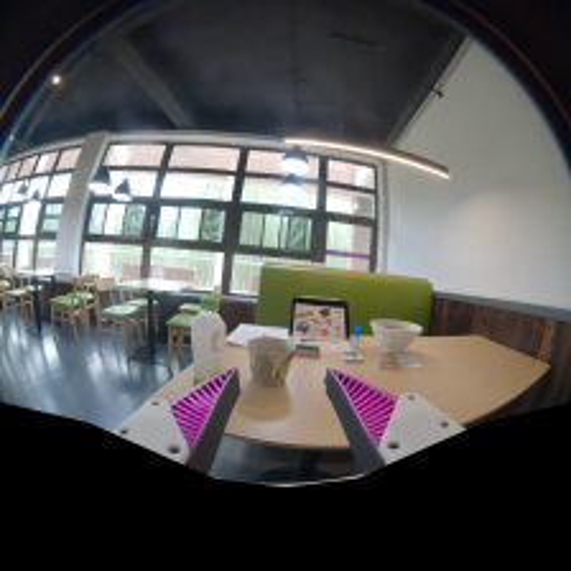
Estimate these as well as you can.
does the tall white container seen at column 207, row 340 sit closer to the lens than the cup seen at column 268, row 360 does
Yes
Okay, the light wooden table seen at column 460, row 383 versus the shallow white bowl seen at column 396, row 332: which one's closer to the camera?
Looks like the light wooden table.
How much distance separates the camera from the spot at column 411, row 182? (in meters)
Somewhere near 2.24 m.
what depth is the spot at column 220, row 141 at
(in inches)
Somewhere near 119 in.
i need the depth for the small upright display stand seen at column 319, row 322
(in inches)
I'd say 36 in.
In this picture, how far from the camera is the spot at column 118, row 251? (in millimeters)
It's roughly 2867 mm from the lens.
